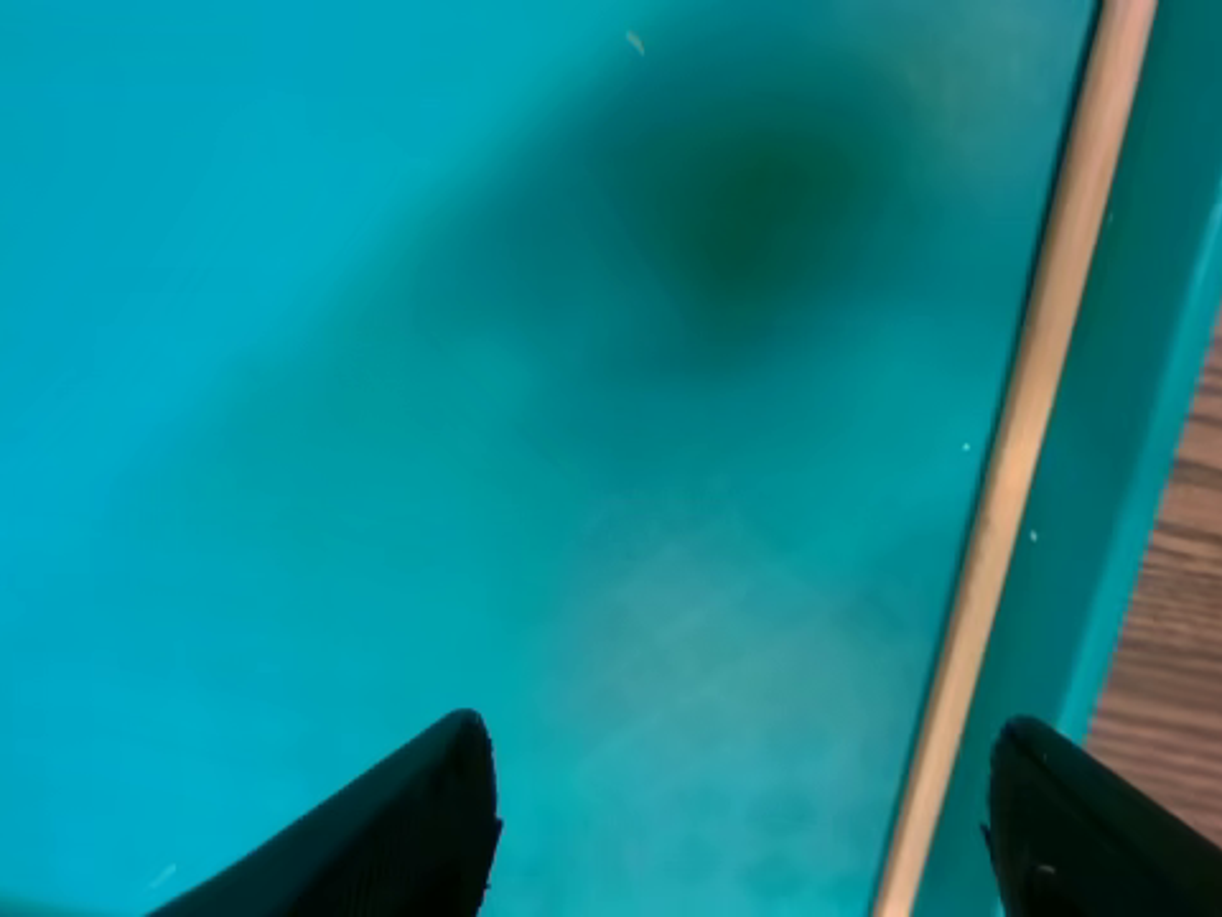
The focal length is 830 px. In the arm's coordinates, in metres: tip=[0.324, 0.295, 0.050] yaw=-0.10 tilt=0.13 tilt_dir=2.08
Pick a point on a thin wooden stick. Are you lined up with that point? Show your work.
Thin wooden stick: pixel (1111, 47)
Going straight down, the gripper lands at: (763, 551)
Gap right in the image: about 0.049 m
Gap up in the image: about 0.081 m
Image right, in the arm's axes = (cos(yaw), sin(yaw)) = (cos(-0.10), sin(-0.10)) = (0.995, -0.100)
Image up, in the arm's axes = (-sin(yaw), cos(yaw)) = (0.100, 0.995)
Move = gap right * image right + gap up * image up = 0.049 * (0.995, -0.100) + 0.081 * (0.100, 0.995) = (0.057, 0.076) m
Goal = tip + move = (0.324, 0.295) + (0.057, 0.076) = (0.381, 0.371) m
Length of the move = sqrt(0.057^2 + 0.076^2) = 0.095 m
Lined up (within 0.02 m)? 0.095 >= 0.02, so no
